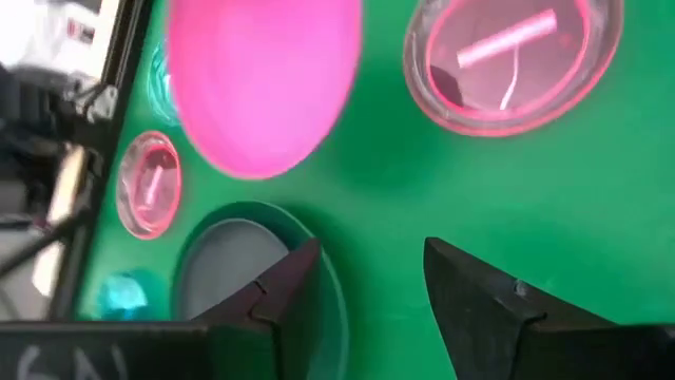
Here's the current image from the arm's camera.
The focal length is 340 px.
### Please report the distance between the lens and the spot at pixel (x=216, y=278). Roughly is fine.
Approximately 40 cm

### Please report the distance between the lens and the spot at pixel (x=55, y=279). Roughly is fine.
Approximately 61 cm

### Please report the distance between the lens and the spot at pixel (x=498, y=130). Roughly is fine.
Approximately 27 cm

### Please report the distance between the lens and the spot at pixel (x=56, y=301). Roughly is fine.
Approximately 60 cm

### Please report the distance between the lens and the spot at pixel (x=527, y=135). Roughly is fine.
Approximately 26 cm

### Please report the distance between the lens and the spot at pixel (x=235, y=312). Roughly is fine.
Approximately 6 cm

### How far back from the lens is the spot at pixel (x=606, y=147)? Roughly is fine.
Approximately 24 cm

